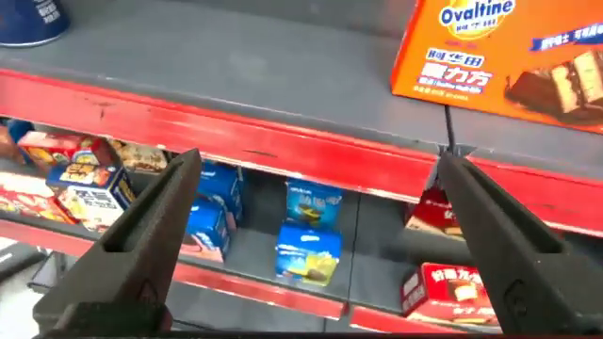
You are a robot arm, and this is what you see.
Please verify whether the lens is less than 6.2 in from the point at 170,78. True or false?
False
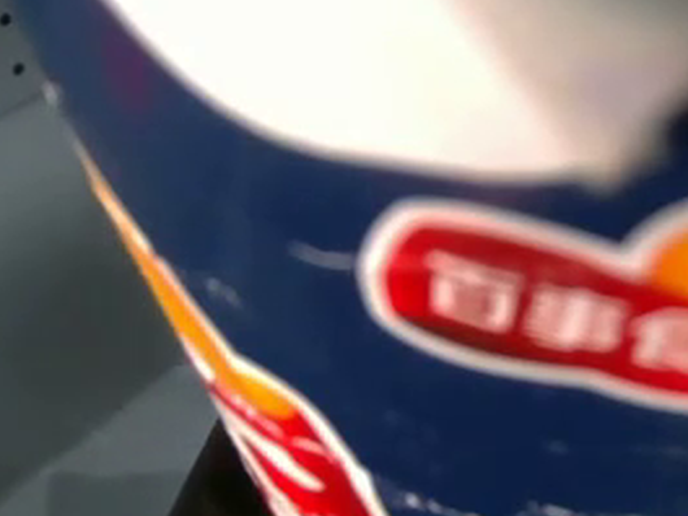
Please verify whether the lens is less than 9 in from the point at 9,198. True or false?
False
